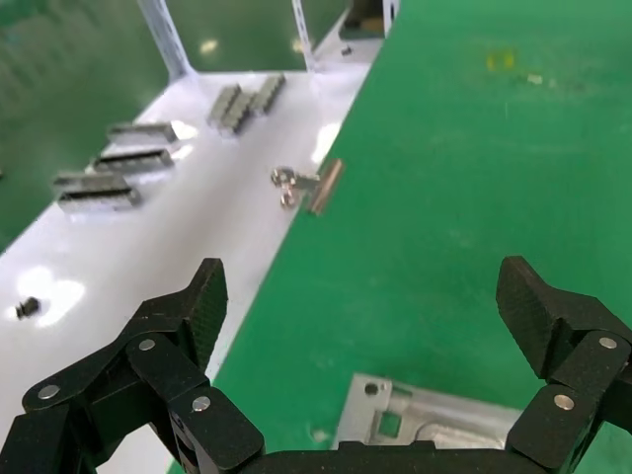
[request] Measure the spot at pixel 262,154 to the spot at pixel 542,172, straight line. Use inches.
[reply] about 14.1 inches
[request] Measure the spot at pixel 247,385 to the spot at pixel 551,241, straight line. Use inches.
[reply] about 10.0 inches
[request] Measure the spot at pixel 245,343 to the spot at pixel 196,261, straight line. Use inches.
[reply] about 7.1 inches
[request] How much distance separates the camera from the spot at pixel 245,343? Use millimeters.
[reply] about 324 millimeters
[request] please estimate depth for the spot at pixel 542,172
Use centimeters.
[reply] about 37.1 centimeters
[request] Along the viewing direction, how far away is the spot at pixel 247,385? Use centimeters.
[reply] about 30.2 centimeters
